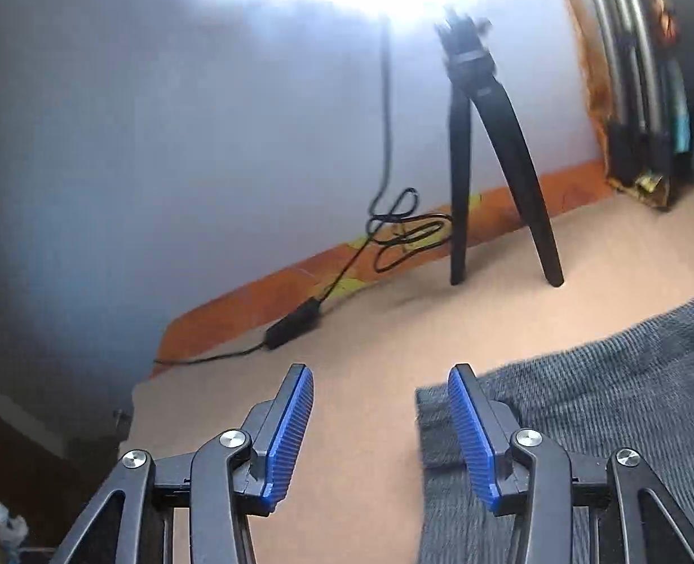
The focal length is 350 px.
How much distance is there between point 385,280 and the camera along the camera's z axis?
0.297 meters

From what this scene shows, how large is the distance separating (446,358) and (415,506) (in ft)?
0.326

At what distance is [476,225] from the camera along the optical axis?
28.9 cm

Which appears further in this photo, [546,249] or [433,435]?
[546,249]

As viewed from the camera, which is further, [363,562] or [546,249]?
[546,249]

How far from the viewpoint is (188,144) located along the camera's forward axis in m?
0.266

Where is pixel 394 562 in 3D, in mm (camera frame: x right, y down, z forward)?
(22, 154, 142)

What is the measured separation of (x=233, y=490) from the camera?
0.204ft

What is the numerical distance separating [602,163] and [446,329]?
0.240 metres

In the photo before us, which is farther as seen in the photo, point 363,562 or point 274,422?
point 363,562

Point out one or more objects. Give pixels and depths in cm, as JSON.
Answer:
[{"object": "tan bench", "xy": [364, 335], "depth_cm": 26.7}, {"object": "grey ribbed corduroy pants", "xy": [640, 415], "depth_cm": 11.4}]

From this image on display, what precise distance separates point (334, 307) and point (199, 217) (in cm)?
16.1

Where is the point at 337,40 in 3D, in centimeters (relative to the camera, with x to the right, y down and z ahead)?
(-1.2, -18.6, 22.0)

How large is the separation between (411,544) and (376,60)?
335mm

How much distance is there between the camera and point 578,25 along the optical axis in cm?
18.8

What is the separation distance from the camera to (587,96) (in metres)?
0.228

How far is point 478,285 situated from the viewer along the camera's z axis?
0.822ft

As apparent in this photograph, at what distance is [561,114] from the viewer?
24.4 cm
